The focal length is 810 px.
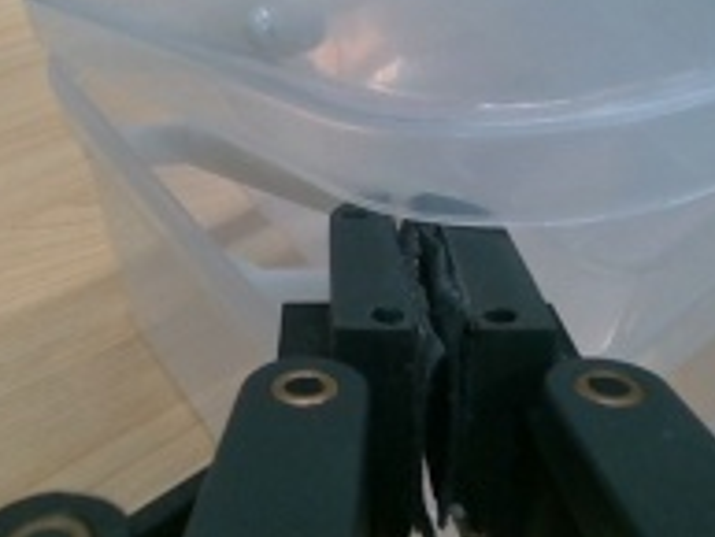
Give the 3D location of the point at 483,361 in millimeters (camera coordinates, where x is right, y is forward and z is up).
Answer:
(12, 81, -9)

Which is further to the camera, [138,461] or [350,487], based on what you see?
[138,461]

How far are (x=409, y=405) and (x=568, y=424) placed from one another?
0.018m

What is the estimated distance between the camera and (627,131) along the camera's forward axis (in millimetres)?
105

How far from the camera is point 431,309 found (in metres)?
0.099

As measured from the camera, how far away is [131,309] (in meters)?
0.275

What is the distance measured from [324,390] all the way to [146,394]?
0.640 ft

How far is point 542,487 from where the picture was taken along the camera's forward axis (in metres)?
0.081

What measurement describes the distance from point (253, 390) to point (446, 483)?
0.089ft

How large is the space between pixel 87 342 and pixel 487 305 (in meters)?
0.214

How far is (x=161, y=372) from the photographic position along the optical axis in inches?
10.36

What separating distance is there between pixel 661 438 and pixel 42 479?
0.211 meters

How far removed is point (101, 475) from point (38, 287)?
0.262ft

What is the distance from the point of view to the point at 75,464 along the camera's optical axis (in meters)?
0.240

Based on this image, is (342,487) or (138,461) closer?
(342,487)

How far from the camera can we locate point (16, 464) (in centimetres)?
23.9

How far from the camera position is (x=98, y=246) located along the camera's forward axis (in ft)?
0.976

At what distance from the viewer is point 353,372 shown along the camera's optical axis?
76mm

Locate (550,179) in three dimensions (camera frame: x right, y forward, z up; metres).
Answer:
(0.026, 0.108, 0.012)

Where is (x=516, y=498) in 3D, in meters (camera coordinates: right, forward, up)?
(0.016, 0.086, -0.024)
